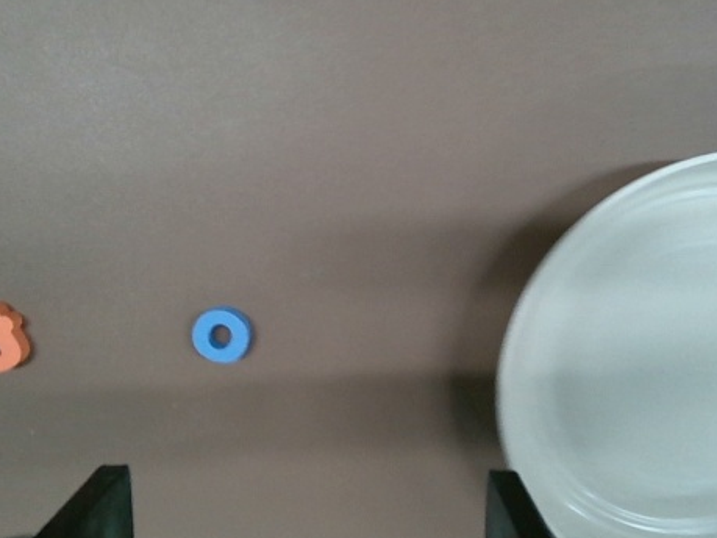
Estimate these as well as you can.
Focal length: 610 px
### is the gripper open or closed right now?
It's open, with the two dark fingers well apart at the bottom edge.

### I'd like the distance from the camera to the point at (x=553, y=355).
10.5 inches.

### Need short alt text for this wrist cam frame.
Blue ring, orange piece and white dish on a grey-brown surface

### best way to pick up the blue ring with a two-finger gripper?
Pinch its outer edges from above

